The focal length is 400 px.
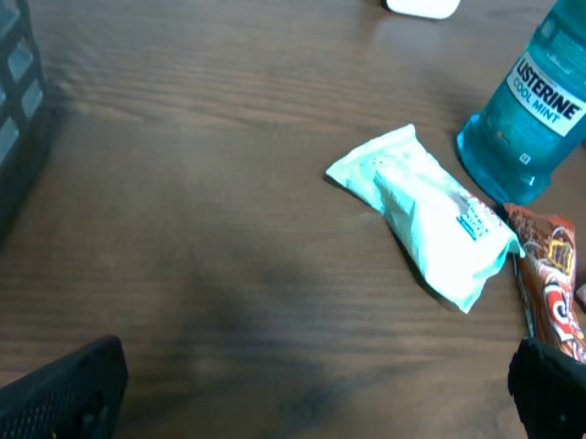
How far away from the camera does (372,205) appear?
26.5 centimetres

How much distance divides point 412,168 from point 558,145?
0.09 meters

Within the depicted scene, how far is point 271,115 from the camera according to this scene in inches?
12.13

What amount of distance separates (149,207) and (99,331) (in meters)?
0.08

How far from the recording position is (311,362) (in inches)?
7.98

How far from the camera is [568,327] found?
8.32 inches

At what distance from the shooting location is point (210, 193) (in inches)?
10.05

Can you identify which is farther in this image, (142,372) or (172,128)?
(172,128)

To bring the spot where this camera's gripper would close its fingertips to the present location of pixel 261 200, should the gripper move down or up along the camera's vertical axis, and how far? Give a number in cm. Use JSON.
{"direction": "up", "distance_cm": 4.6}

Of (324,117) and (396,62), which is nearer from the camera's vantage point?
(324,117)

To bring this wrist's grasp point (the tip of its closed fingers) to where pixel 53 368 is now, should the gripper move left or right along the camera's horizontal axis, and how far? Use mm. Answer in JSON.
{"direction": "left", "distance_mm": 51}

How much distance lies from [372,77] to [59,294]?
30.0cm

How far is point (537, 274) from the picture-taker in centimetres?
22.9

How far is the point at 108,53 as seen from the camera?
1.049 ft

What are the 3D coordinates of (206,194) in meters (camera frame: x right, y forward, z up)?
(-0.054, 0.254, 0.016)

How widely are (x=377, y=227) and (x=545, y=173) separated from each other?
0.410 ft

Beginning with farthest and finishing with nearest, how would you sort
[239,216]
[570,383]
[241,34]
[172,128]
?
[241,34] > [172,128] > [239,216] > [570,383]

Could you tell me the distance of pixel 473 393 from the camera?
0.20 metres

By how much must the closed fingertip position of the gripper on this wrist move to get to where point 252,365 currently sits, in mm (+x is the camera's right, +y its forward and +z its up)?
(-24, 103, -38)

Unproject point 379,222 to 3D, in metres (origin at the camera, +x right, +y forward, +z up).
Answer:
(0.058, 0.263, -0.002)

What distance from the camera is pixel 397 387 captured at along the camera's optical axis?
0.20 m

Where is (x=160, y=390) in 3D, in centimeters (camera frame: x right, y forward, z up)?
(-6.1, 18.5, -7.9)

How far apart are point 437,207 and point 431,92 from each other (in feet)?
0.58

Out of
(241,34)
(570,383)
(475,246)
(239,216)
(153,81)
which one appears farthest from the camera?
(241,34)

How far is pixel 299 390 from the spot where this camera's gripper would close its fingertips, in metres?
0.11

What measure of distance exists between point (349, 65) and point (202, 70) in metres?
0.14

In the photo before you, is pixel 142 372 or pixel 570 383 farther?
pixel 142 372
